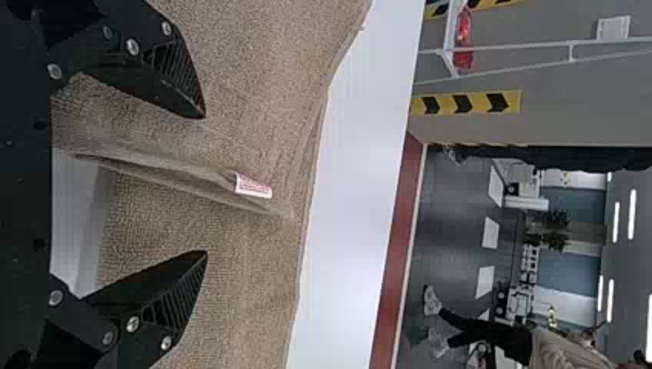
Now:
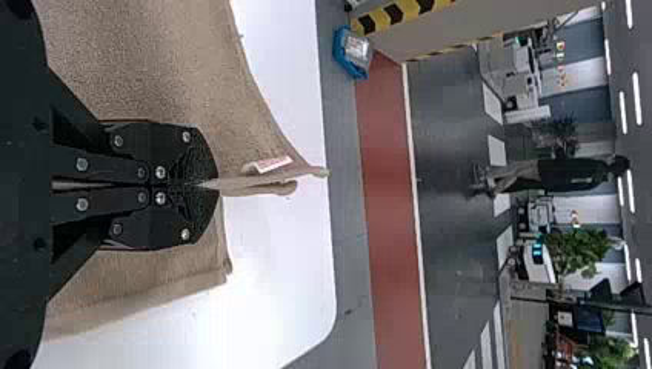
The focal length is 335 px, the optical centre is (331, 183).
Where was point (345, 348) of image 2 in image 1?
out of view
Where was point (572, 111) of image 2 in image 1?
[568, 209]
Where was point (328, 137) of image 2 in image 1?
hidden
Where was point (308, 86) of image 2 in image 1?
[370, 301]
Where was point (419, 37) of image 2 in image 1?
[447, 128]
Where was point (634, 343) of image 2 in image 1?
out of view
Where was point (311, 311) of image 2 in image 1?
out of view
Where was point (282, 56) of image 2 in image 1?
[355, 279]
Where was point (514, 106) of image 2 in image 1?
[515, 192]
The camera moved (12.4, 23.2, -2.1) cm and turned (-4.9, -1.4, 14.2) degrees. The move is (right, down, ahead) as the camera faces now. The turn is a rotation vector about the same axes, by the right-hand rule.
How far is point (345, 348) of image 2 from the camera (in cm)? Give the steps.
In image 1: out of view, so can't triangulate
Depth ~ 204.7 cm
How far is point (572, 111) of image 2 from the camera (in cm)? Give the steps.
In image 1: (568, 209)
Lens distortion: small
Corrected for the turn = (568, 209) rotated by (4.9, 1.4, -14.2) degrees = (577, 120)
Shift in y = 120 - 111 = 9 px, too small to triangulate
Depth ~ 1153.1 cm
